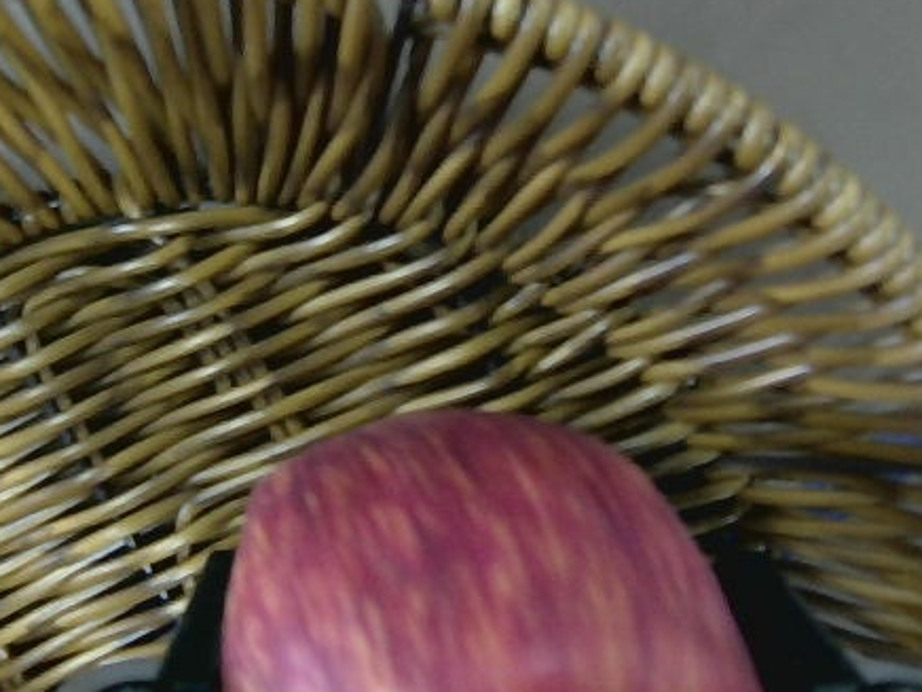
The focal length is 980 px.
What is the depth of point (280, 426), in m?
0.165
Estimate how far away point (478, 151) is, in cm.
14.7
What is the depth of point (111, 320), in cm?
16.0
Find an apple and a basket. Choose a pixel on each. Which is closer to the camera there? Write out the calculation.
Apple: at (470, 597), depth ≈ 11.6 cm
Basket: at (98, 216), depth ≈ 15.8 cm
Comparison: 11.6 < 15.8
Closer: apple
